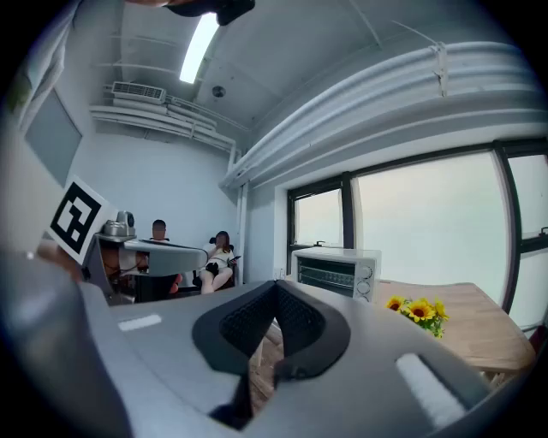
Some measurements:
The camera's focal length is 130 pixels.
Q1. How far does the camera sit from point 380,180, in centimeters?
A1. 106.4 centimeters

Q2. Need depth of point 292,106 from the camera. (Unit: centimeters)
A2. 148.8 centimeters

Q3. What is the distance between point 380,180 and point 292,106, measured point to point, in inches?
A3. 59.4 inches

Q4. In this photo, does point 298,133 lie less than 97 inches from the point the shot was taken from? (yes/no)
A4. yes

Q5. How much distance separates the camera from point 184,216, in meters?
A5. 1.843 meters

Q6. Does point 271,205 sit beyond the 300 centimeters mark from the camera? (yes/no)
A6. no

